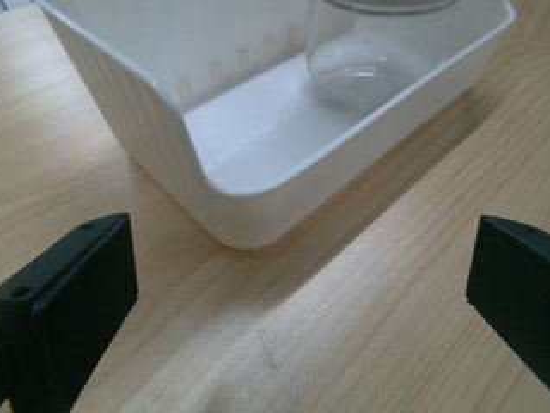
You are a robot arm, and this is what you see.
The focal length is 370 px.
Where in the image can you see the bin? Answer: (165, 140)
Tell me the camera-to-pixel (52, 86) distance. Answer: 280 millimetres.
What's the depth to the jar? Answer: 198 millimetres.
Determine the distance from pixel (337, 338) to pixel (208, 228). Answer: 74 millimetres.
